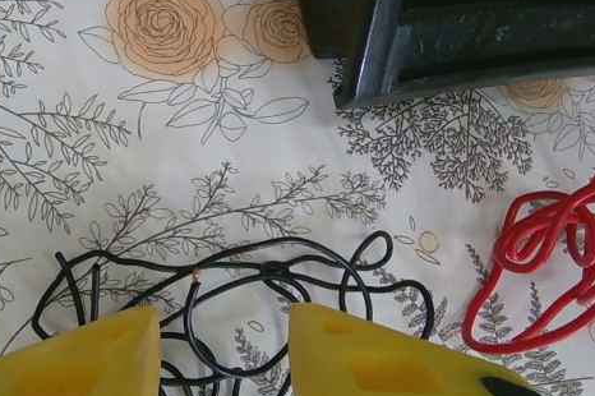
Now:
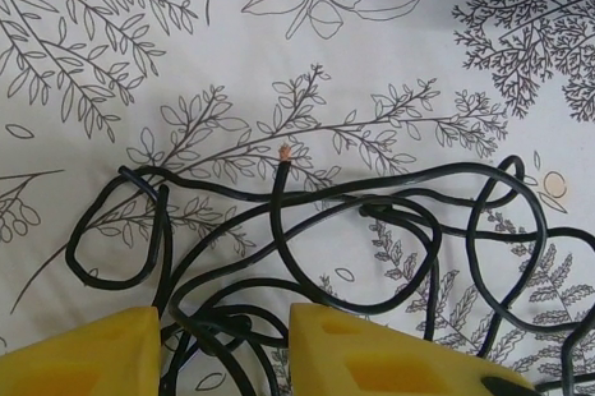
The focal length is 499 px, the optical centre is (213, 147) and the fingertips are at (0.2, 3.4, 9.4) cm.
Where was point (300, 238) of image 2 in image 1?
[217, 299]
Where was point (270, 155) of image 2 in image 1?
[191, 235]
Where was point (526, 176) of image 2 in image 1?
[403, 238]
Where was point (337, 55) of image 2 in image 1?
[243, 153]
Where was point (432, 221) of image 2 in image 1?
[320, 282]
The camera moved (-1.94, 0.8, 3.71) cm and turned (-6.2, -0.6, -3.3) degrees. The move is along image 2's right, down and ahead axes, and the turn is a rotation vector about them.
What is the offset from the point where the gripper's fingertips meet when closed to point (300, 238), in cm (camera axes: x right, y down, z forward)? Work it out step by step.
Same point in image 1: (217, 299)
Lens distortion: small
Corrected for the turn = (217, 299) rotated by (6.2, 0.6, 3.3) degrees = (215, 242)
Parallax in x = 215 − 300 = -85 px
Pixels from centre = 215 − 213 = 2 px
Depth = (focal length × move right − pixels from centre × move ahead) ÷ parallax = (499 × (-1.94) − 2 × 3.71) ÷ (-85) = (-968.06 − 7.42) ÷ (-85) = -975.48 ÷ (-85) = 11.5 cm
Right of the camera = (x − centre x) × depth ÷ focal length = (300 − 213) × 11.5 ÷ 499 = 2.0 cm
Down from the camera = (y − centre y) × depth ÷ focal length = (238 − 147) × 11.5 ÷ 499 = 2.1 cm
From the fingertips = (right, down, depth) − fingertips = (2.0, 2.1, 11.5) − (0.2, 3.4, 9.4) = (1.8, -1.3, 2.1) cm
Between the fingers? no
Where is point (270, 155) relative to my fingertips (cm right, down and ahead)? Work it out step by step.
Same point in image 1: (191, 235)
Lens distortion: small
Corrected for the turn = (191, 235) rotated by (6.2, 0.6, 3.3) degrees = (193, 179)
Parallax in x = 193 − 270 = -77 px
Pixels from centre = 193 − 213 = -20 px
Depth = (focal length × move right − pixels from centre × move ahead) ÷ parallax = (499 × (-1.94) − (-20) × 3.71) ÷ (-77) = (-968.06 − (-74.2)) ÷ (-77) = -893.86 ÷ (-77) = 11.6 cm
Right of the camera = (x − centre x) × depth ÷ focal length = (270 − 213) × 11.6 ÷ 499 = 1.3 cm
Down from the camera = (y − centre y) × depth ÷ focal length = (155 − 147) × 11.6 ÷ 499 = 0.2 cm
From the fingertips = (right, down, depth) − fingertips = (1.3, 0.2, 11.6) − (0.2, 3.4, 9.4) = (1.1, -3.2, 2.2) cm
Between the fingers? no
